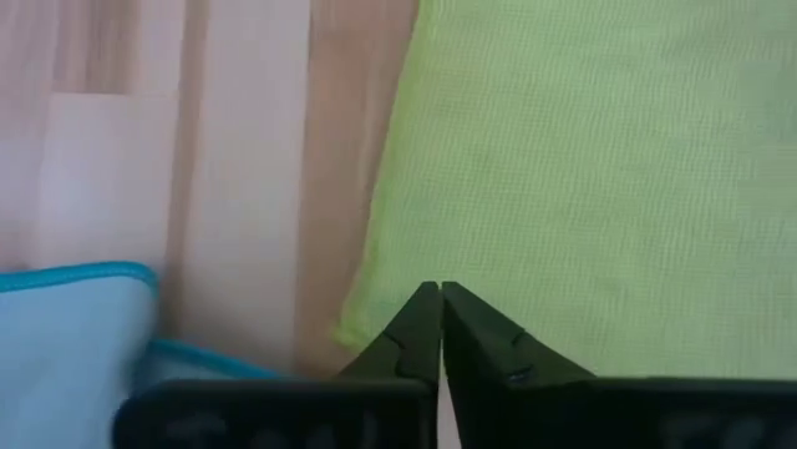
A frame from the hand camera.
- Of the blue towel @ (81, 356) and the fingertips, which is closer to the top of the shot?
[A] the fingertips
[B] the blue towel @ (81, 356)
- [A]
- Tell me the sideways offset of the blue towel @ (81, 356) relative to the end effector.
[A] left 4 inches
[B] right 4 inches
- [A]
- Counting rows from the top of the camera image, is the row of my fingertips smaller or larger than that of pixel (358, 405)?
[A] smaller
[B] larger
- [A]
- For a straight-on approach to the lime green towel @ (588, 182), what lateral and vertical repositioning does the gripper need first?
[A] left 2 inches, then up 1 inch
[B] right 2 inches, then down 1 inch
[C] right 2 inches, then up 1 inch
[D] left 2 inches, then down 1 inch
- [C]
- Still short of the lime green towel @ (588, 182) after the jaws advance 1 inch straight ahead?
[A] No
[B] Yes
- [B]
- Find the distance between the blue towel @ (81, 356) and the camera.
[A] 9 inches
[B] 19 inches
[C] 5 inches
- [C]
